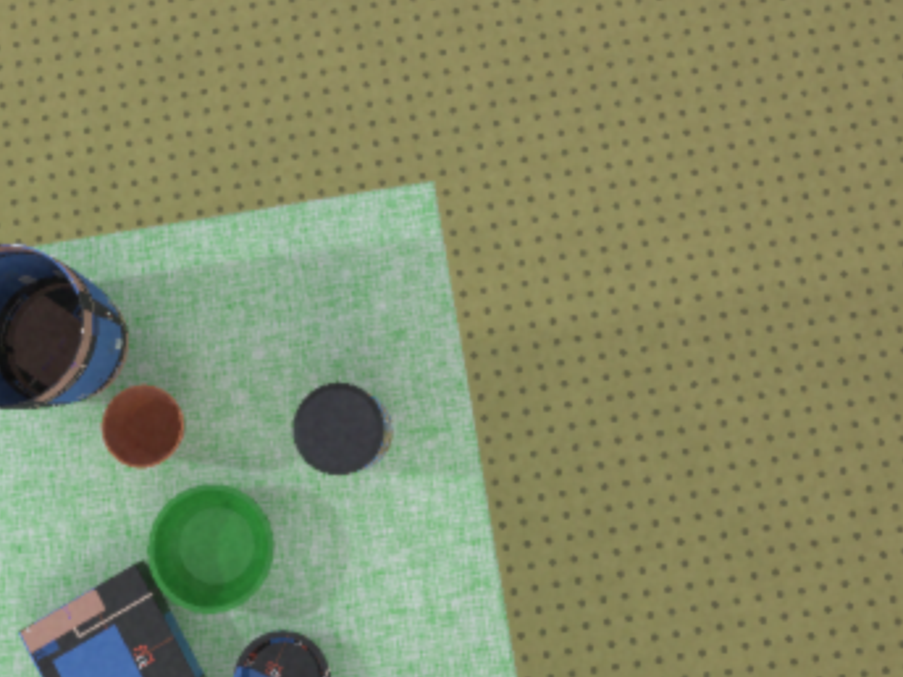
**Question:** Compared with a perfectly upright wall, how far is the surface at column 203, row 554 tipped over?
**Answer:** 90 degrees

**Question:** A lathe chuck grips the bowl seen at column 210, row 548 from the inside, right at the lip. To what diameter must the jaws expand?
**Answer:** 7.4 centimetres

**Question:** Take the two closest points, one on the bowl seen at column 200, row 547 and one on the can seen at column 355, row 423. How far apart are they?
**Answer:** 5.1 centimetres

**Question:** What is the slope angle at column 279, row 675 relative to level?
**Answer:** 0 degrees

